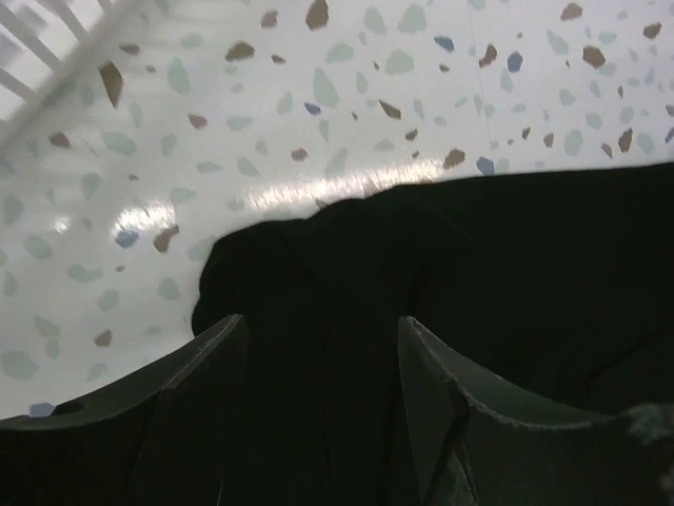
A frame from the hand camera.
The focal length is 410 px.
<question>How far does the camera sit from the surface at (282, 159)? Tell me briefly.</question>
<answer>Looks like 26.7 centimeters.</answer>
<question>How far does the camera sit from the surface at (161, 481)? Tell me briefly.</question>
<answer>Looks like 7.7 centimeters.</answer>
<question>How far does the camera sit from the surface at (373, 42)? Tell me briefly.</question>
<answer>Looks like 27.8 centimeters.</answer>
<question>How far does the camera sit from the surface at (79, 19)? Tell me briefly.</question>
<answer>Looks like 19.8 centimeters.</answer>
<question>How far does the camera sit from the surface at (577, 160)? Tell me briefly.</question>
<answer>Looks like 31.6 centimeters.</answer>
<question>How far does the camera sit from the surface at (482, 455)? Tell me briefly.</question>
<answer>Looks like 6.3 centimeters.</answer>
